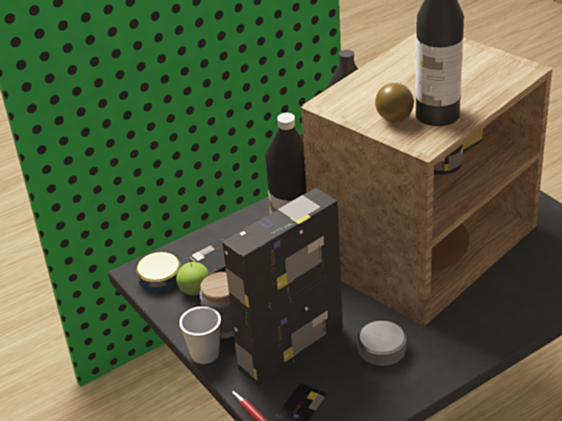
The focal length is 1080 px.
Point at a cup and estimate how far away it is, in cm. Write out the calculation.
Position in the image: (202, 333)
Endpoints: (200, 307), (200, 363)
Size in pixels = 363 - 307 = 56 px
True size ≈ 9.9 cm
Depth = focal length × true size / size in pixels = 1080 × 9.9 / 56 = 190.9 cm
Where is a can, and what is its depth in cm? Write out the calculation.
Position in the image: (158, 272)
Endpoints: (137, 272), (177, 272)
Size in pixels = 177 - 137 = 40 px
True size ≈ 7.8 cm
Depth = focal length × true size / size in pixels = 1080 × 7.8 / 40 = 210.6 cm
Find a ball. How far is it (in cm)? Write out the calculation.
Position in the image: (394, 102)
Endpoints: (375, 102), (414, 102)
Size in pixels = 414 - 375 = 39 px
True size ≈ 6.4 cm
Depth = focal length × true size / size in pixels = 1080 × 6.4 / 39 = 177.2 cm
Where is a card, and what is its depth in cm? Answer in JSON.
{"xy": [301, 403], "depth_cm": 181.5}
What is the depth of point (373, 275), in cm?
197.6
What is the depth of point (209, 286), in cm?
191.1
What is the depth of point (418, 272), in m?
1.88
